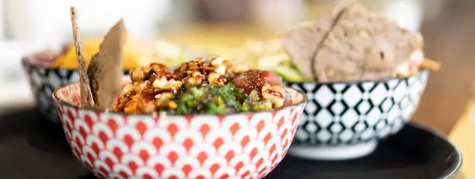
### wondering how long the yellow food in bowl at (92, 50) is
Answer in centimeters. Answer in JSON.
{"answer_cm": 6.5}

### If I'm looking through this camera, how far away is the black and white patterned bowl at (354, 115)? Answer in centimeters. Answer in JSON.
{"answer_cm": 53.3}

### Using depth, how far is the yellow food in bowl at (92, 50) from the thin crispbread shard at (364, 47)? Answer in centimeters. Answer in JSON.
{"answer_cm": 20.8}

